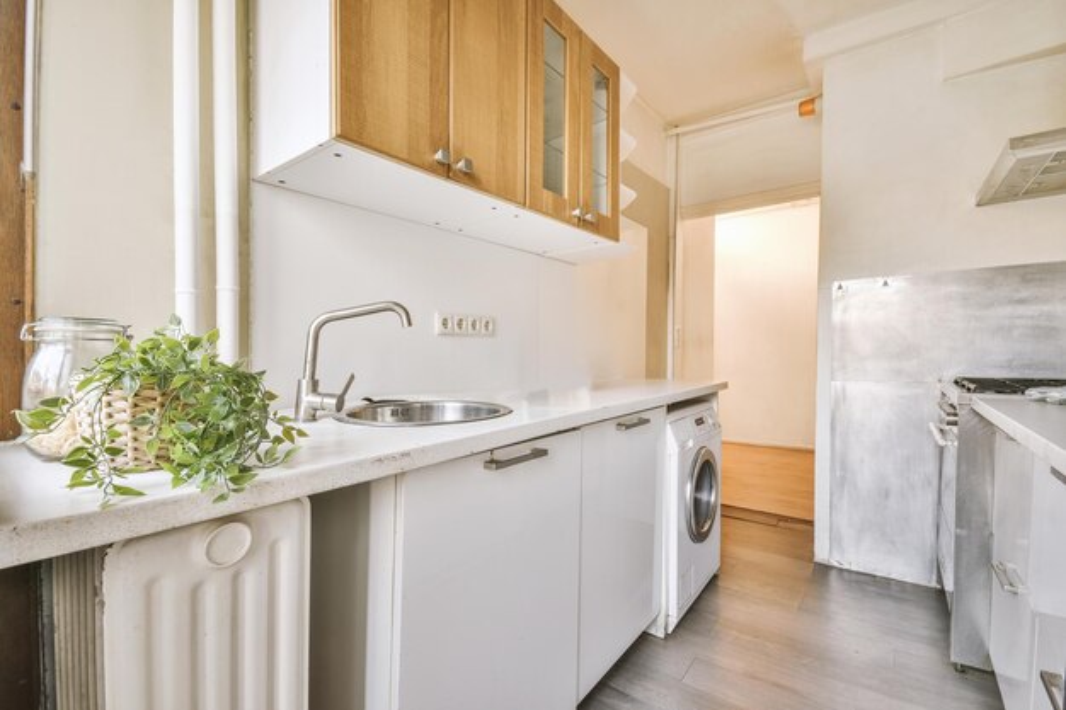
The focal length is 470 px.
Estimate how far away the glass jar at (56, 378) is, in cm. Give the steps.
Edge pixels: (59, 317), (59, 459)
Real size ≈ 24.0 cm
Apparent size = 459 - 317 = 142 px
Distance = focal length · real size / apparent size = 470 · 24.0 / 142 = 79.4 cm
